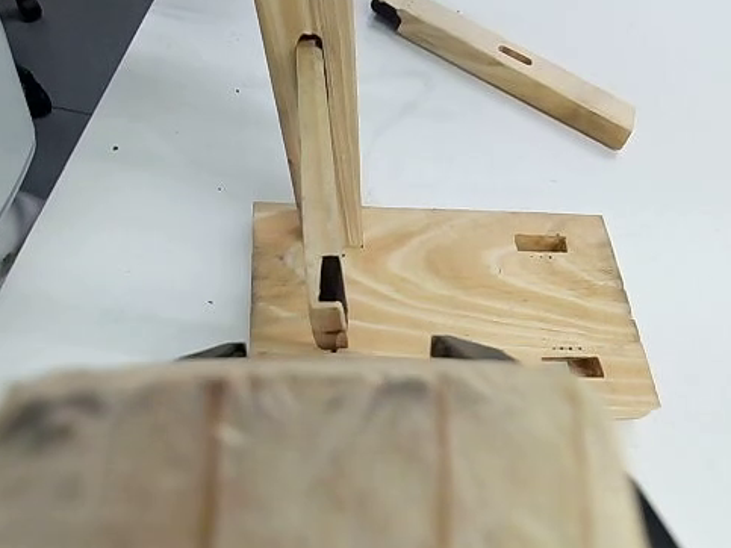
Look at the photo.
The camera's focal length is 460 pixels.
the point at [389, 93] distance from lens - 14 in
the point at [584, 35] distance from lens - 16 in
the point at [397, 176] distance from lens - 13 in
the point at [445, 230] distance from lens - 10 in
the point at [504, 146] distance from lens - 13 in
the point at [170, 32] distance from lens - 14 in
Euclidean distance the point at [385, 194] to the point at [584, 35] - 10 in
